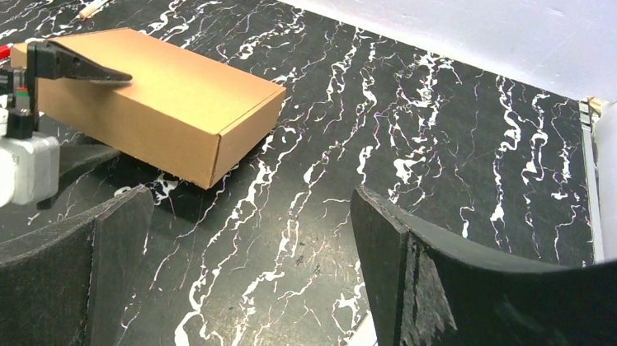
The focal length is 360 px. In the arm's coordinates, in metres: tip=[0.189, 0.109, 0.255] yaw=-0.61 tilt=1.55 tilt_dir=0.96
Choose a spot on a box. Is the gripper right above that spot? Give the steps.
Box: at (193, 114)
Spot straight below the gripper: (244, 330)
Offset right in the image ≈ -0.056 m
Offset up in the image ≈ 0.167 m
Image right, in the arm's axes = (cos(yaw), sin(yaw)) = (cos(-0.61), sin(-0.61)) = (0.820, -0.573)
Image up, in the arm's axes = (-sin(yaw), cos(yaw)) = (0.573, 0.820)
Move = offset right × image right + offset up × image up = -0.056 × (0.820, -0.573) + 0.167 × (0.573, 0.820) = (0.050, 0.169) m
New position = tip + move = (0.189, 0.109) + (0.050, 0.169) = (0.239, 0.278) m
Distance to move = √(0.050² + 0.169²) = 0.176 m
Lined up (within 0.02 m)? 0.176 ≥ 0.02, so no
